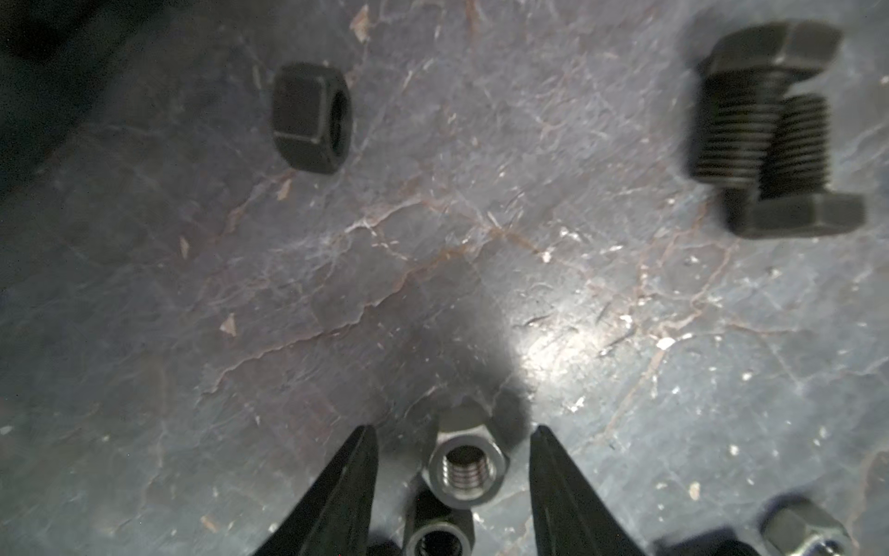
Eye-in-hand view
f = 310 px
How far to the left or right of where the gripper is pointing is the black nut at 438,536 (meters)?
left by 0.002 m
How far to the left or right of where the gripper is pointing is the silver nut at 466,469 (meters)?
right by 0.006 m
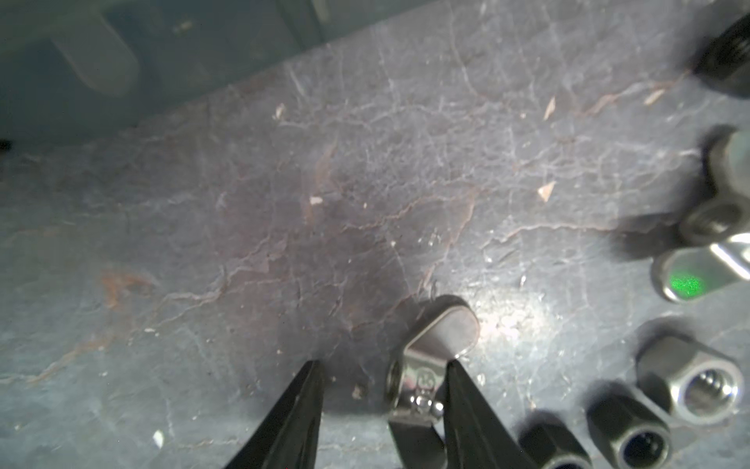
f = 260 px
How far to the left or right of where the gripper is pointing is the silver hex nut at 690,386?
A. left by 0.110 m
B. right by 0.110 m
B.
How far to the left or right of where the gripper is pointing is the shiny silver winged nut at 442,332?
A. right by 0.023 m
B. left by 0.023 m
A.
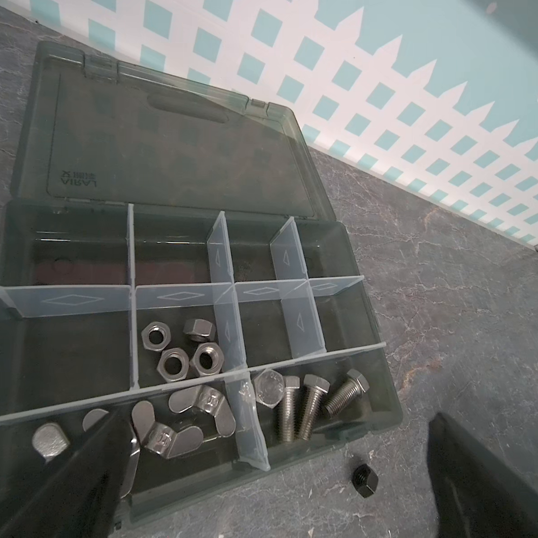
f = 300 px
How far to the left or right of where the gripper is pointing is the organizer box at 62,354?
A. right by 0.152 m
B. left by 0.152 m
B.
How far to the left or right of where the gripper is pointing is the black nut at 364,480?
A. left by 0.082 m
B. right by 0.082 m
B.
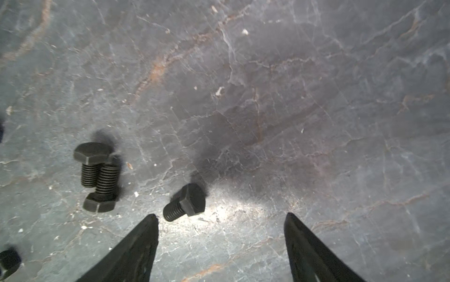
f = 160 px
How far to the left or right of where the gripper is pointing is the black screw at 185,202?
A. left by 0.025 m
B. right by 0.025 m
A.
